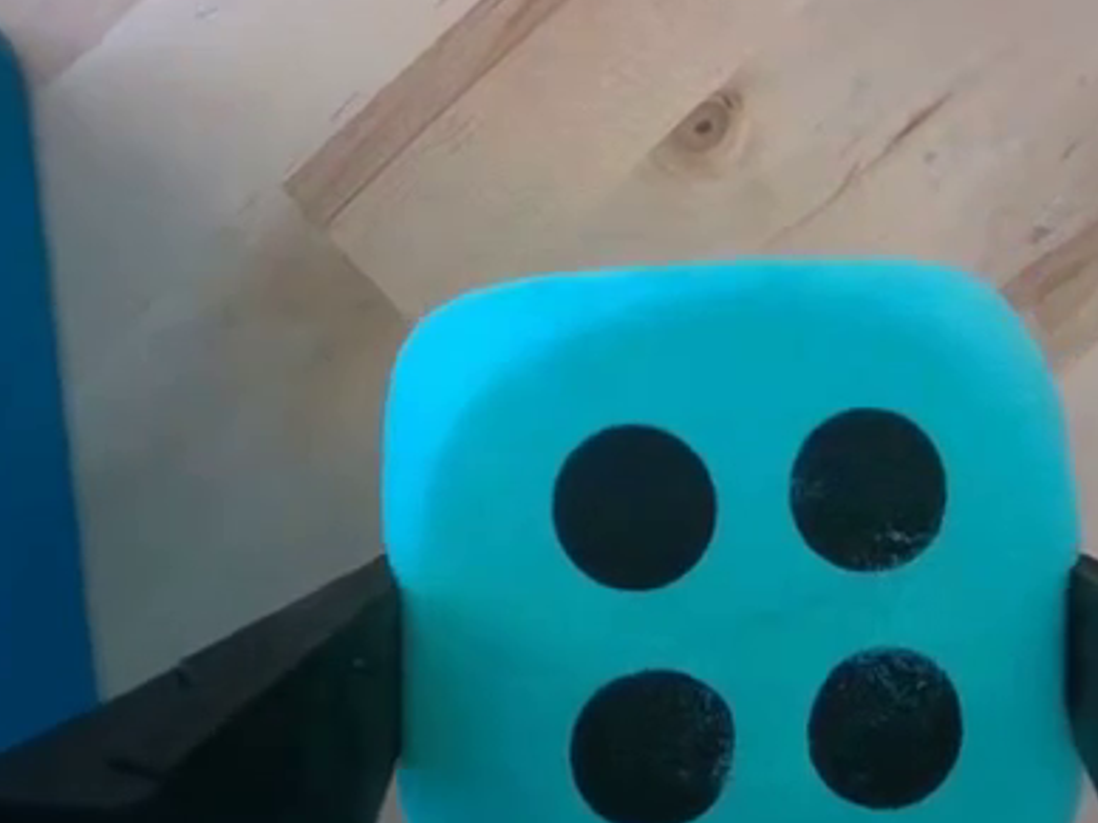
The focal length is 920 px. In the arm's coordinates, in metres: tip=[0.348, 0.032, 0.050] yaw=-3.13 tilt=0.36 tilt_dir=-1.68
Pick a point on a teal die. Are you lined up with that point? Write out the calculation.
Teal die: pixel (728, 589)
Going straight down, the gripper lands at: (738, 585)
Error right in the picture ≈ -0.002 m
Error up in the picture ≈ 0.002 m
Picture right, in the arm's axes = (cos(yaw), sin(yaw)) = (cos(-3.13), sin(-3.13)) = (-1.000, -0.012)
Picture up, in the arm's axes = (-sin(yaw), cos(yaw)) = (0.012, -1.000)
Move = error right × picture right + error up × picture up = -0.002 × (-1.000, -0.012) + 0.002 × (0.012, -1.000) = (0.002, -0.002) m
Target = tip + move = (0.348, 0.032) + (0.002, -0.002) = (0.350, 0.030) m
Length of the move = √(0.002² + (-0.002)²) = 0.003 m
Lined up (within 0.02 m)? 0.003 < 0.02, so yes
